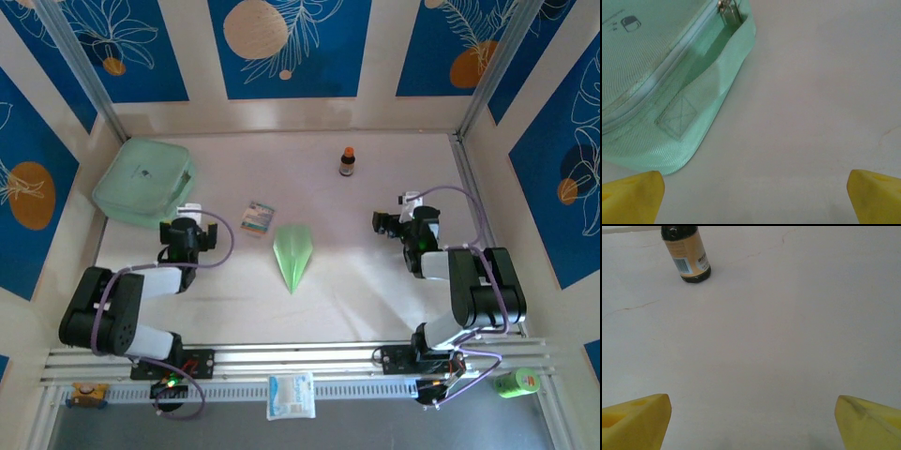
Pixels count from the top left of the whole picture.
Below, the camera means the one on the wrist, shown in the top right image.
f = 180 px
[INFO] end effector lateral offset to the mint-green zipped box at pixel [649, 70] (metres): left: 0.07
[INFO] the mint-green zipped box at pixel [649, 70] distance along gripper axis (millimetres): 57
